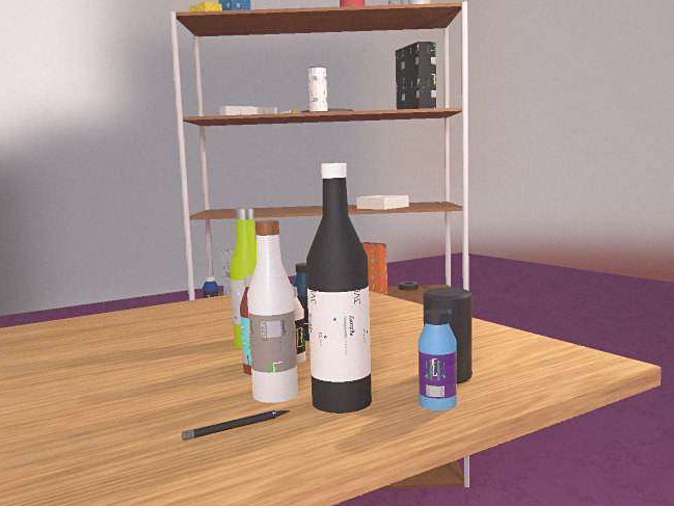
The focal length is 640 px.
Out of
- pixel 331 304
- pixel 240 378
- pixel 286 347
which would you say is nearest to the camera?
pixel 331 304

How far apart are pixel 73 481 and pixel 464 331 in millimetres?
501

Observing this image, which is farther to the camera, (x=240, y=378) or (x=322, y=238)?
(x=240, y=378)

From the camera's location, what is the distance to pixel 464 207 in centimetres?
191.6

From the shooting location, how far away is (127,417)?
31.05 inches

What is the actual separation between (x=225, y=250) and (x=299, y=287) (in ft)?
3.466

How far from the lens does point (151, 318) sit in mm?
1307

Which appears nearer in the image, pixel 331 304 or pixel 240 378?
pixel 331 304

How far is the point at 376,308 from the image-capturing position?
1.330m

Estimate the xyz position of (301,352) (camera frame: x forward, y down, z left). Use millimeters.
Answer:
(980, 153, 54)

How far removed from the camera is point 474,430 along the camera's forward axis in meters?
0.718

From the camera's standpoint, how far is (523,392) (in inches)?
32.52

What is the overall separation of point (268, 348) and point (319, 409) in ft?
0.327

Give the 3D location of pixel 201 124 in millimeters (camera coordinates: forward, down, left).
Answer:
(2085, -419, 440)

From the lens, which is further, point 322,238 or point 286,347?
point 286,347

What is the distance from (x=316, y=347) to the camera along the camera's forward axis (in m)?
0.779

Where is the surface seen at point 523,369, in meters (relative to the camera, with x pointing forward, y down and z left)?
(0.915, 0.167, -0.268)

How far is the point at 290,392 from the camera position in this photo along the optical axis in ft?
2.714

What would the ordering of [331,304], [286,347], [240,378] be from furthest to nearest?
1. [240,378]
2. [286,347]
3. [331,304]

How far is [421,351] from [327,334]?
0.117 meters

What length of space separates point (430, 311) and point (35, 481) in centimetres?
46.7

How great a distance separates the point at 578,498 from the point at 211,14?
71.50 inches

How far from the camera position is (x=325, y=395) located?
77.9 cm
